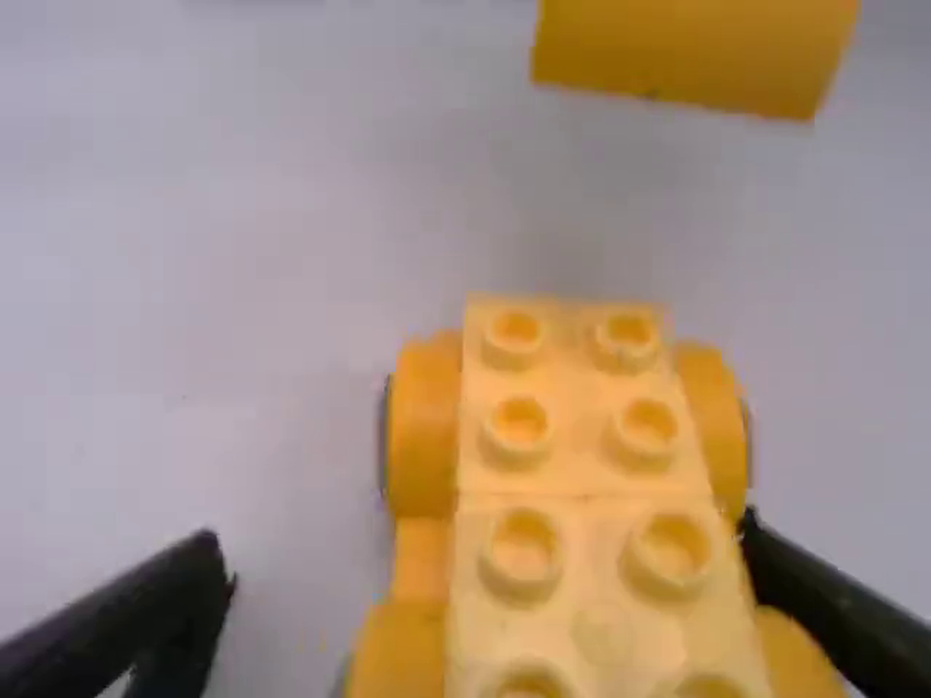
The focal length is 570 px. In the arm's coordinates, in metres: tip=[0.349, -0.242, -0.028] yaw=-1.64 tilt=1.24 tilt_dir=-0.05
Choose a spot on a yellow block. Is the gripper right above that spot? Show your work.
Yellow block: pixel (761, 57)
Going straight down, the gripper lands at: (480, 560)
Error right in the picture ≈ 0.039 m
Error up in the picture ≈ 0.031 m
Picture right, in the arm's axes = (cos(yaw), sin(yaw)) = (cos(-1.64), sin(-1.64)) = (-0.069, -0.998)
Picture up, in the arm's axes = (-sin(yaw), cos(yaw)) = (0.998, -0.069)
Move = error right × picture right + error up × picture up = 0.039 × (-0.069, -0.998) + 0.031 × (0.998, -0.069) = (0.028, -0.041) m
New position = tip + move = (0.349, -0.242) + (0.028, -0.041) = (0.377, -0.283) m
Distance to move = √(0.028² + (-0.041)²) = 0.050 m
Lined up (within 0.02 m)? 0.050 ≥ 0.02, so no
